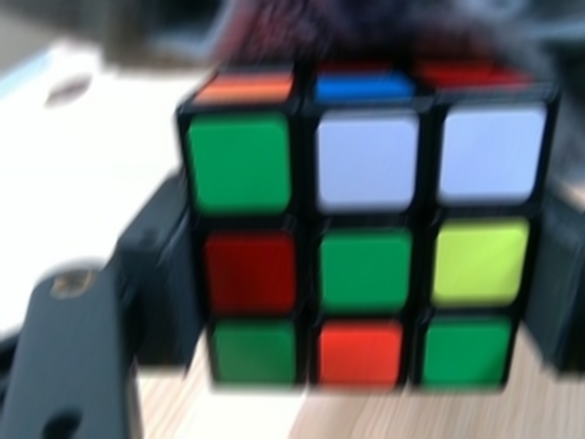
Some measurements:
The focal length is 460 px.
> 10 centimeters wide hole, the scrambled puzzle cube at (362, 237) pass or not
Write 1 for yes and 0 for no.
1
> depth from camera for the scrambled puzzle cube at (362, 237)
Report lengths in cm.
8.1 centimeters
